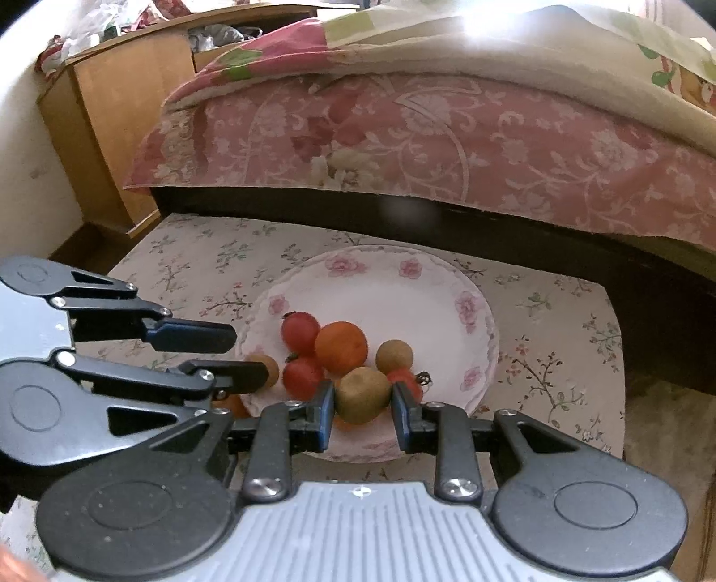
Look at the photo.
Between pixel column 494, row 441 and pixel column 530, row 50, the one more in the foreground is pixel column 494, row 441.
Along the camera's viewing axis, pixel column 585, row 190 is 21.4cm out.
distance from pixel column 585, row 190 to pixel column 530, row 50 is roughly 12.5cm
The scene depth at pixel column 260, row 64 is 25.1cm.
From where the picture was taken, pixel column 529, row 322 is about 25.1cm away.
The distance from the camera to pixel column 463, row 343 is 23.0cm.
Looking through the camera, pixel column 619, row 277 is about 24.6cm away.
